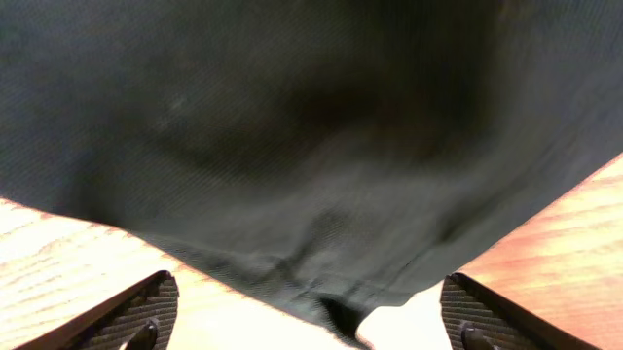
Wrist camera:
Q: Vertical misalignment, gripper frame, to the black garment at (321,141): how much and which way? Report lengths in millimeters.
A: Up: 41 millimeters.
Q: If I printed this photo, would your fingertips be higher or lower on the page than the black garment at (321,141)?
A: Lower.
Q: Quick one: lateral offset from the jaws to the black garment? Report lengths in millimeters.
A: Right: 4 millimeters.
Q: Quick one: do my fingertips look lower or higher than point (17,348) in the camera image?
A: Higher.
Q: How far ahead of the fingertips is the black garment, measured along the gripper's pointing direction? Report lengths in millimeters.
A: ~18 millimeters.
